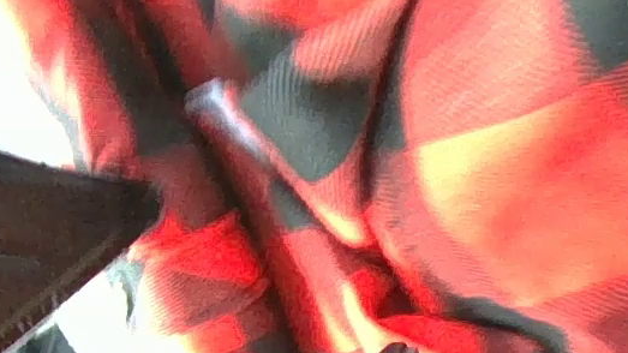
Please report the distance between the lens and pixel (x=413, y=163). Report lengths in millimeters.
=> 152 millimeters
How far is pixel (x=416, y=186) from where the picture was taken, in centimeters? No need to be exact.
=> 15 centimeters
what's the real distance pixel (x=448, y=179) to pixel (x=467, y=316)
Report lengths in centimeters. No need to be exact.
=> 4 centimeters
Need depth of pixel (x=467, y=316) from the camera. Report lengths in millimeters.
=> 165 millimeters
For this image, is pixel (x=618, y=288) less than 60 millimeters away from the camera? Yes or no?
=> no
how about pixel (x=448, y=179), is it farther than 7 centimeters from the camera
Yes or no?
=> yes
